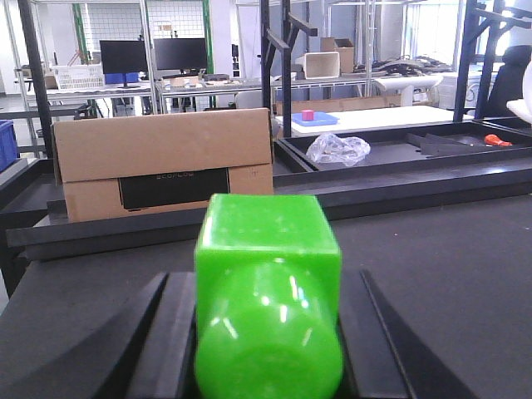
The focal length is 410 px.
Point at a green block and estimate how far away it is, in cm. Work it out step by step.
Location: (268, 250)
Endpoints: (196, 296), (338, 296)
Apparent size = 338 - 196 = 142 px
Real size: about 3.0 cm
Distance from the camera = focal length * real size / apparent size = 410 * 3.0 / 142 = 8.7 cm
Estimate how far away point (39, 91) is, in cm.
163.8
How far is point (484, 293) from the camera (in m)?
0.713
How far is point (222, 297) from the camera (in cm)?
8.1
